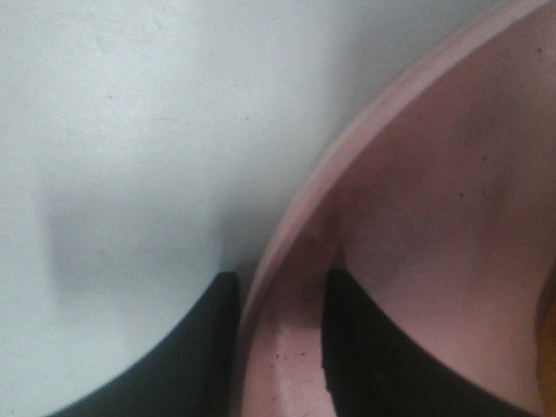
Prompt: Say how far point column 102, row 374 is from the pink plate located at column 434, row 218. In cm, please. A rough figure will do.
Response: Approx. 11 centimeters.

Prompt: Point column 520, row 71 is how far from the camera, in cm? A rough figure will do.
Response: Approx. 9 centimeters.

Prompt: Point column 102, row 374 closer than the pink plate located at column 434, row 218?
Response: No.

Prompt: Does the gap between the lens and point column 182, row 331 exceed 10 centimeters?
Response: No.

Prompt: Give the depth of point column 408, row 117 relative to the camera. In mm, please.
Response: Approx. 96 millimeters.

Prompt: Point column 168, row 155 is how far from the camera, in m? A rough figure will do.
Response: Approx. 0.11 meters.

